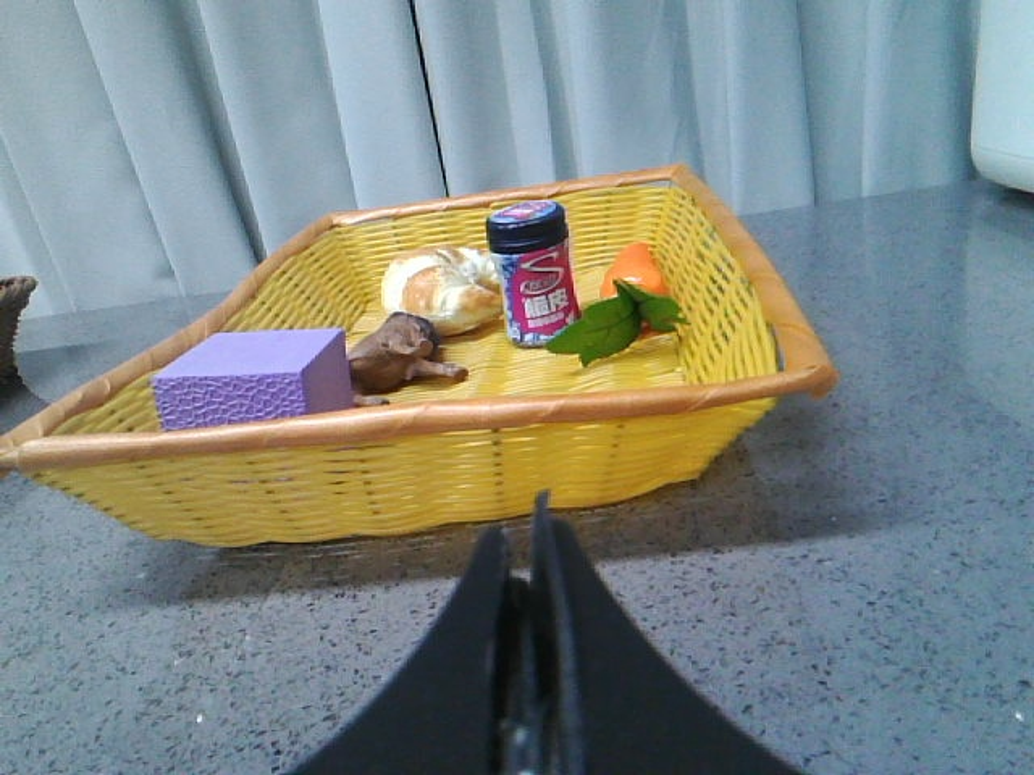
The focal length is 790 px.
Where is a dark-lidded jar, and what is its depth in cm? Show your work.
Pixel: (529, 242)
Edge pixels: (500, 279), (570, 266)
Span in the image = √((570 − 500)² + (279 − 266)²) = 71 px
Actual span ≈ 4.2 cm
Depth = focal length × actual span ÷ span in the image = 790 × 4.2 ÷ 71 = 46.7 cm
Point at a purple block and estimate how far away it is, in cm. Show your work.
Pixel: (249, 375)
Edge pixels: (152, 386), (346, 364)
Span in the image = √((346 − 152)² + (386 − 364)²) = 195 px
Actual span ≈ 7.8 cm
Depth = focal length × actual span ÷ span in the image = 790 × 7.8 ÷ 195 = 31.6 cm
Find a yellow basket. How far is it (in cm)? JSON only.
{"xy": [630, 423], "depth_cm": 25.8}
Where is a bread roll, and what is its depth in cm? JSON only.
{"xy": [443, 283], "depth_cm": 49.6}
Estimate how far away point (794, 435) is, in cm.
34.8
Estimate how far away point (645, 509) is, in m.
0.311
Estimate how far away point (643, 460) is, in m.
0.276
